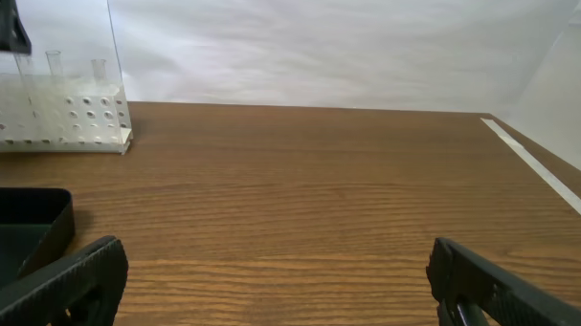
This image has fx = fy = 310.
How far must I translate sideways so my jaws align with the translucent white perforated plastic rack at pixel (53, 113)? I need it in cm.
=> 31.4 centimeters left
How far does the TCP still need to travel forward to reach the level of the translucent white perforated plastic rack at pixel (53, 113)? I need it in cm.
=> 28.6 centimeters
